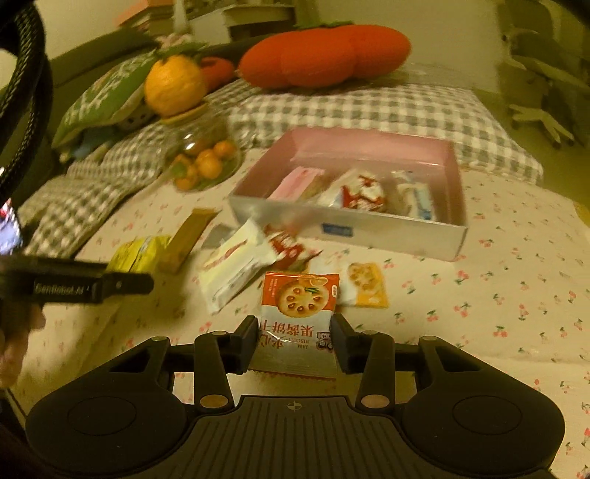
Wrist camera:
Suppose the yellow biscuit packet near (361,280) was accidentally set down in the white packet near (234,263)'s spot. To return it, should it go left or right in this view? right
To push the yellow biscuit packet near (361,280) toward the white packet near (234,263), should I put my hand on the left or right side of the yellow biscuit packet near (361,280), as seen from the camera? right
